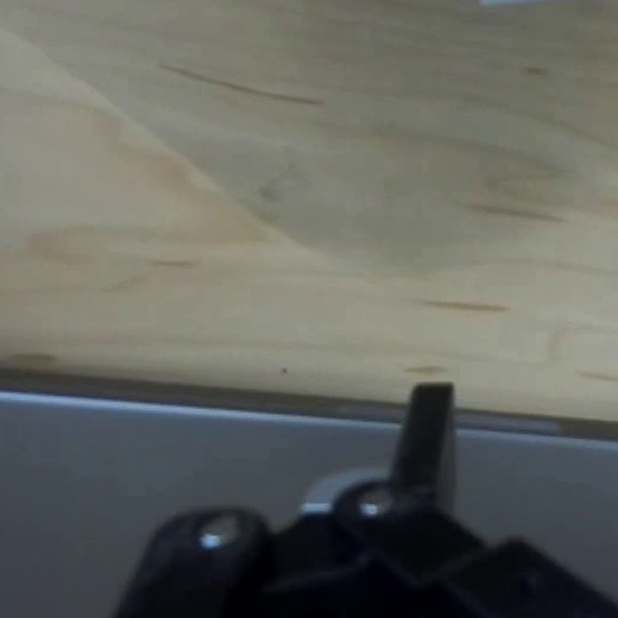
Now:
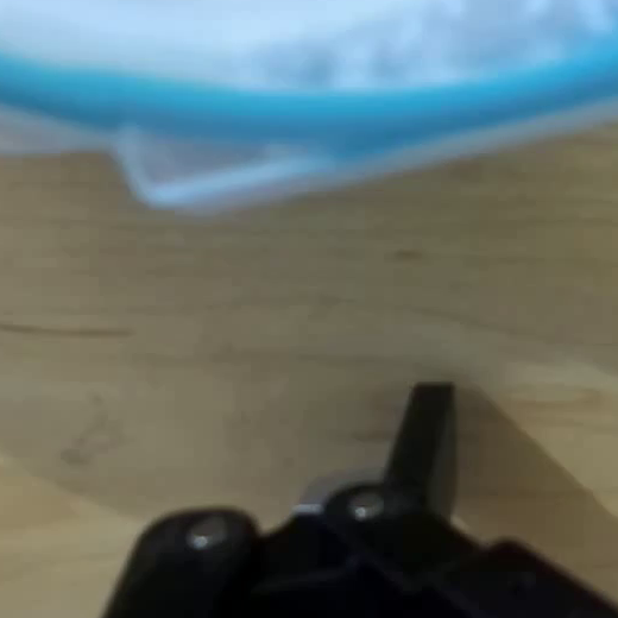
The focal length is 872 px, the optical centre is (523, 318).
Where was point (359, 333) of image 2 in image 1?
[489, 127]
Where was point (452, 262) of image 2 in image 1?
[567, 81]
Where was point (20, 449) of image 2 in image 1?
[230, 182]
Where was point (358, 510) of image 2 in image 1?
on the gripper
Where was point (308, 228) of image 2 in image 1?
[463, 39]
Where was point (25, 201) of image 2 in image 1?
out of view
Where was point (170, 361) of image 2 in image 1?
[347, 130]
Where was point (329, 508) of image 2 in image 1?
on the gripper
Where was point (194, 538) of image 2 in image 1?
on the gripper
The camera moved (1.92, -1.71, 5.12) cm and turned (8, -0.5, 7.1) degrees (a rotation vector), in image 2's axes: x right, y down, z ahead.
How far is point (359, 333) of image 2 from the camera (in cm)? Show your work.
Match in image 1: (489, 127)
Lens distortion: small
Corrected for the turn = (489, 127) rotated by (-8, 0.5, -7.1) degrees = (482, 256)
Disparity in x = 482 - 359 = 123 px
Pixels from centre = 482 - 523 = -41 px
Depth = (focal length * move right - pixels from centre * move ahead) / disparity = (872 * 1.92 - (-41) * 5.12) / 123 = (1674.24 - (-209.92)) / 123 = 1884.16 / 123 = 15.3 cm
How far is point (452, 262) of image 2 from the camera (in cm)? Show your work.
Match in image 1: (567, 81)
Lens distortion: small
Corrected for the turn = (567, 81) rotated by (-8, 0.5, -7.1) degrees = (552, 203)
Disparity in x = 552 - 452 = 100 px
Pixels from centre = 552 - 523 = 29 px
Depth = (focal length * move right - pixels from centre * move ahead) / disparity = (872 * 1.92 - 29 * 5.12) / 100 = (1674.24 - 148.48) / 100 = 1525.76 / 100 = 15.3 cm
